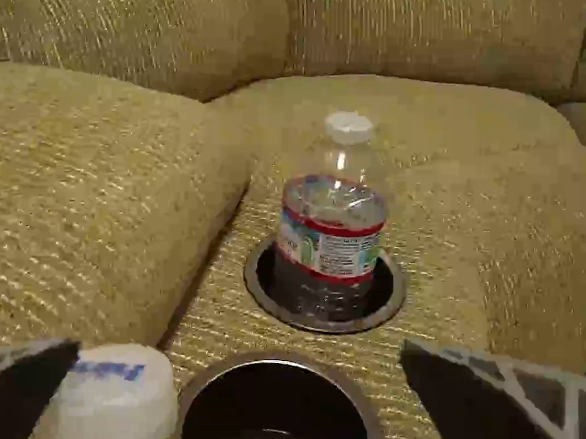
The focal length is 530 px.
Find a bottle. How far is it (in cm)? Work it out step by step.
Location: (334, 202)
Edges: (282, 207), (384, 223)
Apparent size = √((384 − 282)² + (223 − 207)²) = 103 px
Physical size ≈ 6.2 cm
Distance = focal length × physical size ÷ apparent size = 530 × 6.2 ÷ 103 = 31.9 cm
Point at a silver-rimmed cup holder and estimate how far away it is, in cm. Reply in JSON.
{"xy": [280, 433], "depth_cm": 30.1}
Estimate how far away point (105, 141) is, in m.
0.32
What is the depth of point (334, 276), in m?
0.33
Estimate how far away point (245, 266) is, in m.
0.37
